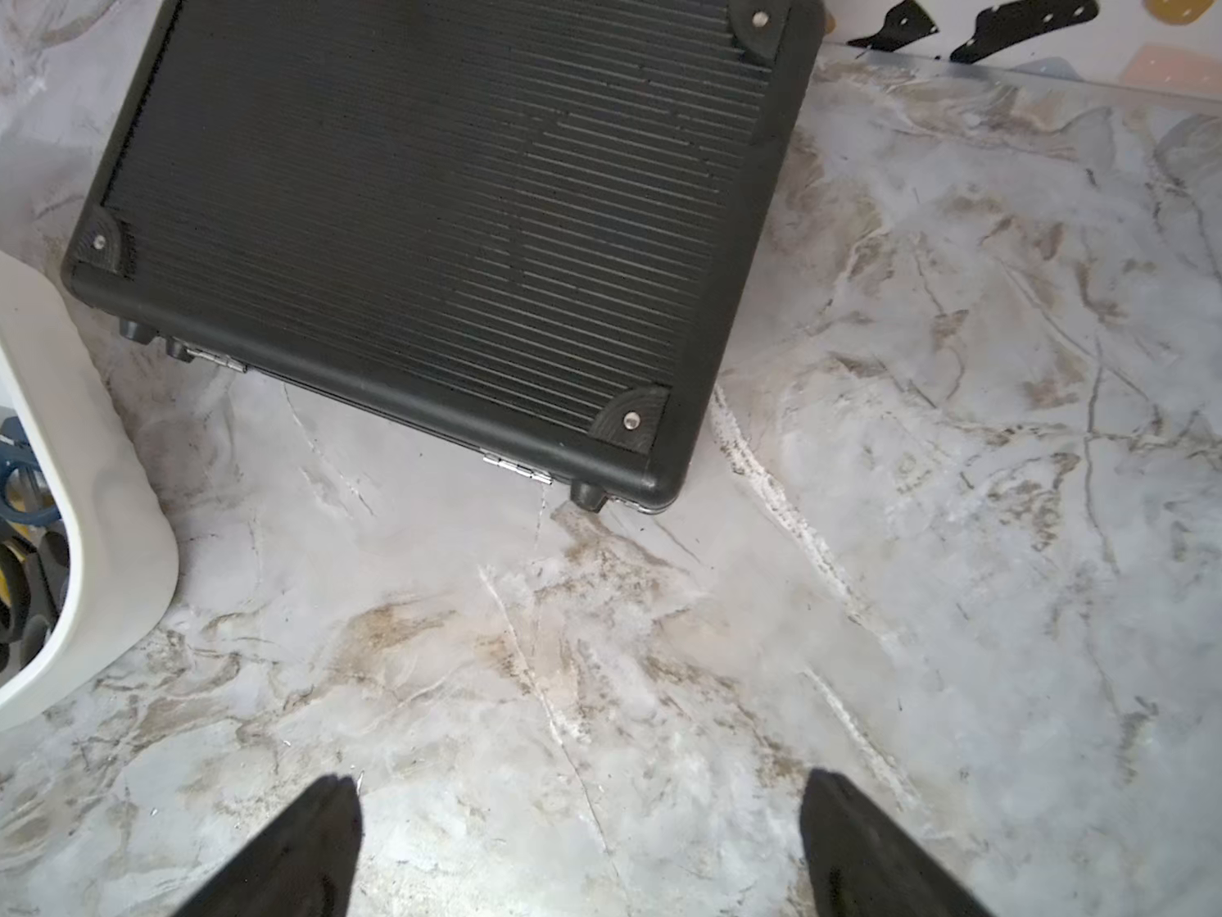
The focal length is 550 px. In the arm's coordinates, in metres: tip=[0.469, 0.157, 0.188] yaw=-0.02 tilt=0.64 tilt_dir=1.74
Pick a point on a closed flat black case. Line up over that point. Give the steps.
Closed flat black case: at (456, 211)
Spot straight below the gripper: (635, 666)
Offset right in the picture ≈ -0.070 m
Offset up in the picture ≈ 0.176 m
Picture right, in the arm's axes = (cos(yaw), sin(yaw)) = (cos(-0.02), sin(-0.02)) = (1.000, -0.020)
Picture up, in the arm's axes = (-sin(yaw), cos(yaw)) = (0.020, 1.000)
Move = offset right × picture right + offset up × picture up = -0.070 × (1.000, -0.020) + 0.176 × (0.020, 1.000) = (-0.066, 0.177) m
Goal = tip + move = (0.469, 0.157) + (-0.066, 0.177) = (0.403, 0.334) m
Length of the move = √((-0.066)² + 0.177²) = 0.189 m
Lined up before moving (within 0.02 m)? 0.189 ≥ 0.02, so no
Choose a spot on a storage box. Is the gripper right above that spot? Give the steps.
Storage box: at (90, 528)
Spot straight below the gripper: (635, 666)
Offset right in the picture ≈ -0.230 m
Offset up in the picture ≈ 0.054 m
Picture right, in the arm's axes = (cos(yaw), sin(yaw)) = (cos(-0.02), sin(-0.02)) = (1.000, -0.020)
Picture up, in the arm's axes = (-sin(yaw), cos(yaw)) = (0.020, 1.000)
Move = offset right × picture right + offset up × picture up = -0.230 × (1.000, -0.020) + 0.054 × (0.020, 1.000) = (-0.229, 0.059) m
Goal = tip + move = (0.469, 0.157) + (-0.229, 0.059) = (0.240, 0.216) m
Length of the move = √((-0.229)² + 0.059²) = 0.236 m
Lined up (within 0.02 m)? 0.236 ≥ 0.02, so no
